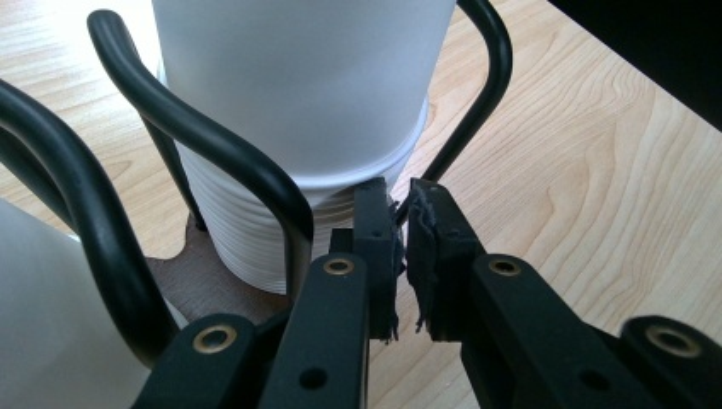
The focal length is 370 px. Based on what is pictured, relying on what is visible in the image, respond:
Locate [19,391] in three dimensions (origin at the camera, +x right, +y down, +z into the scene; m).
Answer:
(-0.051, 0.028, 0.055)

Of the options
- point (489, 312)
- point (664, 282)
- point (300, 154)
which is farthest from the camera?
point (664, 282)

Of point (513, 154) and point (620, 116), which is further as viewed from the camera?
point (620, 116)

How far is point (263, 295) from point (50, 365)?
0.107 meters

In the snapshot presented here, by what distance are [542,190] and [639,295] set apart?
84 millimetres

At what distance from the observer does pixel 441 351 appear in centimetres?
18.2

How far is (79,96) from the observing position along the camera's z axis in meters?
0.211

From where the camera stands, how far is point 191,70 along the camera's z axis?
0.079m

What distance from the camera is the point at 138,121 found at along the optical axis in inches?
8.27

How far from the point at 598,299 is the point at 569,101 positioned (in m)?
0.167

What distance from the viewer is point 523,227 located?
0.229 metres

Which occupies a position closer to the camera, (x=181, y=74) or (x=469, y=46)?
(x=181, y=74)

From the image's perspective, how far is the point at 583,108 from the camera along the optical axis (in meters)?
0.300

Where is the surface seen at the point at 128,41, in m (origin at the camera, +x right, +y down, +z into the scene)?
(-0.045, -0.032, 0.071)

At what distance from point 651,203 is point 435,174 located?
0.729 feet

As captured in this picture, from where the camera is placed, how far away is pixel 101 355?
2.94 inches

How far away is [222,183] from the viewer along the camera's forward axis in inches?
3.47

